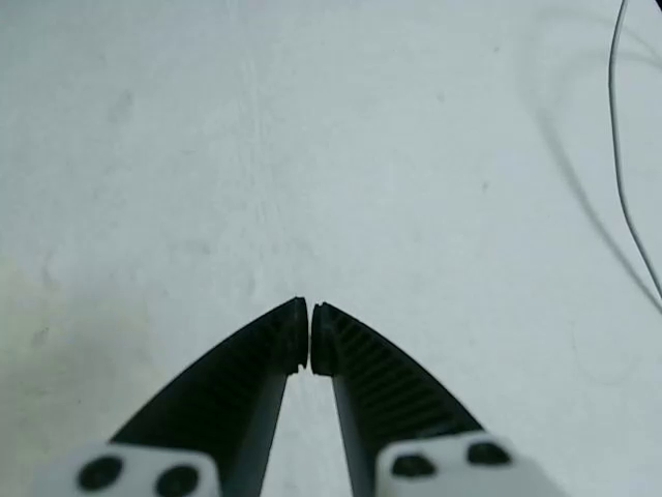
Question: At what distance from the camera does the surface at (203, 166) appear? No need to be exact.
Answer: 292mm

Question: Estimate the real-world distance between the surface at (261, 84) and the surface at (656, 207). No need to be exact.
Answer: 285mm

Question: distance camera the surface at (656, 207)
No need to be exact.
Answer: 326mm

Question: Measure the surface at (212, 278) to the surface at (192, 74), straight line. No need to be exact.
Answer: 143mm

Question: Depth to the surface at (212, 278), please. No need to be exact.
Answer: 268mm

Question: Estimate depth: the surface at (261, 84). No need to be exact.
Answer: 319mm

Question: Where along the depth axis is the surface at (544, 303), counting from the camera? No need to be exact.
Answer: 289mm

